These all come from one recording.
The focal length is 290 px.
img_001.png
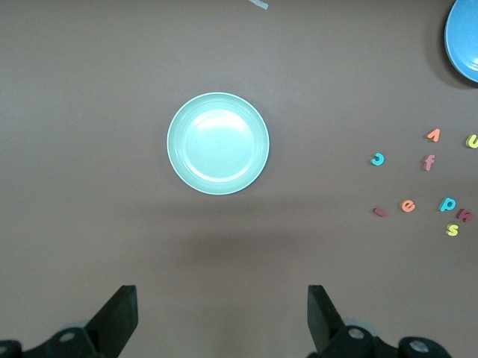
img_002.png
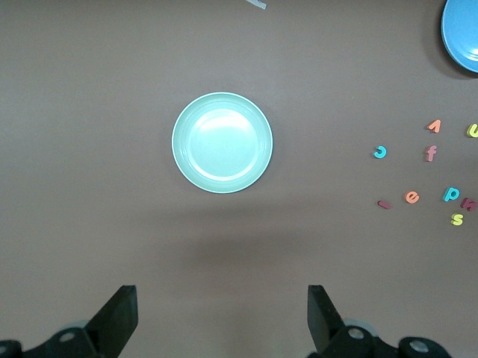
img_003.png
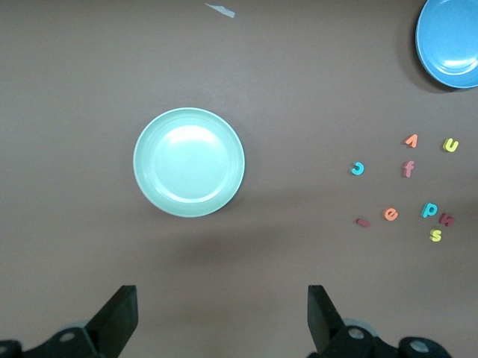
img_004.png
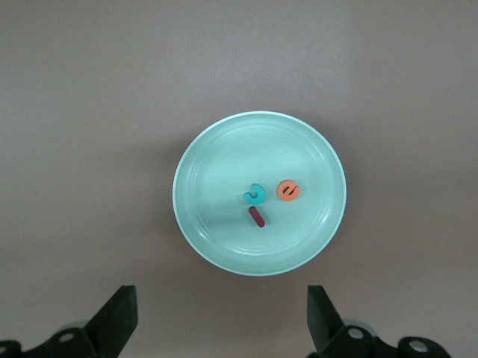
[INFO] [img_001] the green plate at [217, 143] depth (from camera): 578 mm
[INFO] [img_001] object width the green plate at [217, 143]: 198 mm
